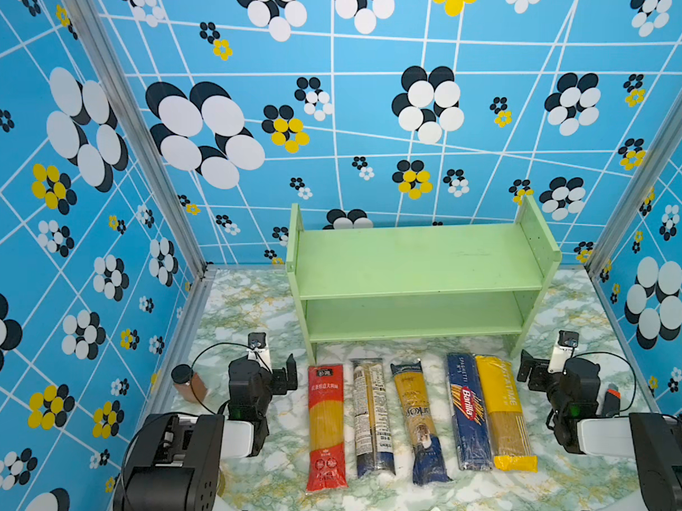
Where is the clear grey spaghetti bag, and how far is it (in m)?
(374, 440), 0.864 m
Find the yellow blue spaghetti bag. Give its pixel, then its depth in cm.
(428, 464), 82.6 cm
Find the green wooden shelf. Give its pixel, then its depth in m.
(349, 284), 0.801 m
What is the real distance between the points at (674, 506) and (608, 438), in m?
0.174
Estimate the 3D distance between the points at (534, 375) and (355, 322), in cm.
39.6
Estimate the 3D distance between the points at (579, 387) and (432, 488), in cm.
35.0
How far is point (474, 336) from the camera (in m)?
1.066
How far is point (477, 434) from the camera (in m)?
0.861
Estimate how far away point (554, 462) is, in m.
0.863
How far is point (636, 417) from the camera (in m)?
0.512
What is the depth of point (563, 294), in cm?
116.1
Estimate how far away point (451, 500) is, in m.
0.821
